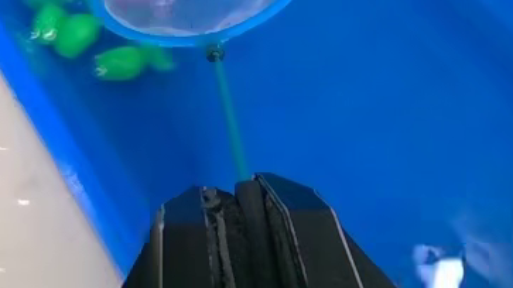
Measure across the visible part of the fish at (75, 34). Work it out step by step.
True size: about 1.7 cm
Endpoints: (62, 21), (88, 47)
Size in the image = sqrt((88 - 62)^2 + (47 - 21)^2) = 37 px
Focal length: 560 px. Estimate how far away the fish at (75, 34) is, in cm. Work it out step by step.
Distance from the camera = focal length * true size / size in the image = 560 * 1.7 / 37 = 25.7 cm
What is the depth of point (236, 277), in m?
0.069
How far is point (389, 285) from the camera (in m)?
0.065
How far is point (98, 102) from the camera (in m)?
0.255
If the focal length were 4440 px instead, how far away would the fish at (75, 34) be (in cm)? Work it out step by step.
Distance from the camera = focal length * true size / size in the image = 4440 * 1.7 / 37 = 204.0 cm
